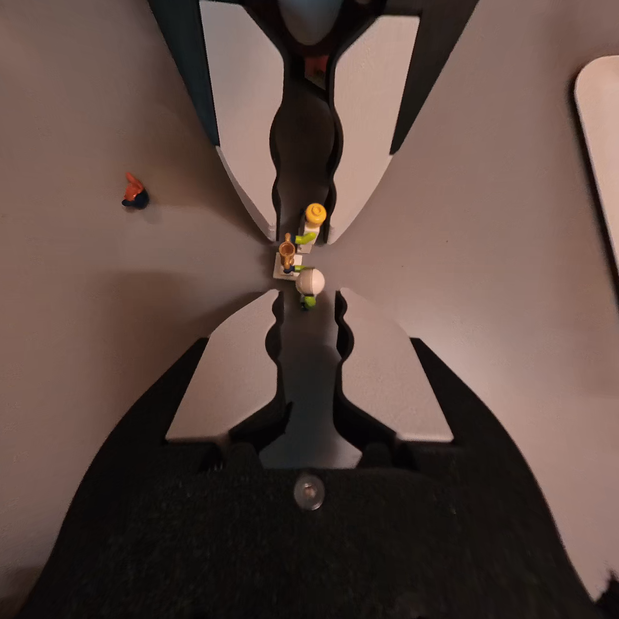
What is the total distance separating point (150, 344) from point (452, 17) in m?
0.194

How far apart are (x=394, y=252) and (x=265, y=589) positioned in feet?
0.529

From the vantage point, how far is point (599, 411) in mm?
158

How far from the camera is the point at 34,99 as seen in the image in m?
0.169

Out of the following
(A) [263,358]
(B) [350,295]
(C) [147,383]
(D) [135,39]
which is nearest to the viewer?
(A) [263,358]

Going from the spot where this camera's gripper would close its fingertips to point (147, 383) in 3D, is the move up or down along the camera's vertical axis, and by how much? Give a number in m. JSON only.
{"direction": "down", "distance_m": 0.052}

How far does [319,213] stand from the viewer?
12.4 centimetres

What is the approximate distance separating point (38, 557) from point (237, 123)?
240 mm

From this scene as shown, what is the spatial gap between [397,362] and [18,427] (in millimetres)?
208

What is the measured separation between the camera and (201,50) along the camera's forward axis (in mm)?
87

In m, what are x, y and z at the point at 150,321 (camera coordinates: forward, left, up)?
(0.156, 0.095, -0.007)

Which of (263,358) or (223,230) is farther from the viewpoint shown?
(223,230)

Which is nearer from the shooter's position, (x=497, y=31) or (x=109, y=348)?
(x=109, y=348)

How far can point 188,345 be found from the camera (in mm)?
155

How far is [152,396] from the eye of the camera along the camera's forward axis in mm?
73

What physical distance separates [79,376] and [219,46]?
0.577ft

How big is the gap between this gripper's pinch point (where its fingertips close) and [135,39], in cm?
21.3

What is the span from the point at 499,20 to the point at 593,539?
34.3 cm

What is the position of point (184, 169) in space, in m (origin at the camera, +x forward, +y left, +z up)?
(0.167, 0.081, 0.090)

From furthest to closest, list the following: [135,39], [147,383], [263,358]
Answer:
[135,39]
[147,383]
[263,358]

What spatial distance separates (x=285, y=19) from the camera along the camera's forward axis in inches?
3.99

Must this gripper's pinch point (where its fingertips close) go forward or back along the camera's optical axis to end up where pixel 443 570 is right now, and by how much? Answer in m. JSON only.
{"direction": "back", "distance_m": 0.104}

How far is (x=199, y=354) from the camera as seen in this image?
3.42 inches

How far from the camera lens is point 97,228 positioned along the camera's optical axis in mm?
161

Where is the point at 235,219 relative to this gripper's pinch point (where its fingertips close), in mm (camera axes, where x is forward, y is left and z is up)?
(21, 47, 49)

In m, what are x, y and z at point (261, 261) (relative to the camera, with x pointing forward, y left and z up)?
(0.162, 0.030, 0.030)

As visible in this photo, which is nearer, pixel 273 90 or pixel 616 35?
pixel 273 90
